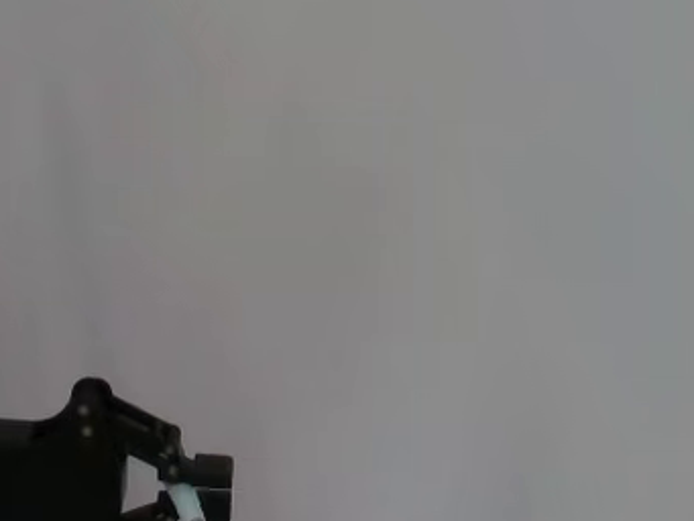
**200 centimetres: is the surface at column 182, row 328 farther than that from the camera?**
no

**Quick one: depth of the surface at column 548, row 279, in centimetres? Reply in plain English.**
The distance between the lens and the surface at column 548, row 279 is 72.2 centimetres.

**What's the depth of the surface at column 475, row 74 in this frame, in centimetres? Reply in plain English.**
The camera sees the surface at column 475, row 74 at a depth of 76.1 centimetres.

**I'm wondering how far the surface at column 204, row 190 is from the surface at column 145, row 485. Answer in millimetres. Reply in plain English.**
Measured in 3D, the distance from the surface at column 145, row 485 to the surface at column 204, row 190 is 274 millimetres.

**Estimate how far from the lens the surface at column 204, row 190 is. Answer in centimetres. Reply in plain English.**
Measured from the camera, the surface at column 204, row 190 is 99.8 centimetres away.

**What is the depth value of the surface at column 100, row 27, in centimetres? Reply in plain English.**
From the lens, the surface at column 100, row 27 is about 112.9 centimetres away.

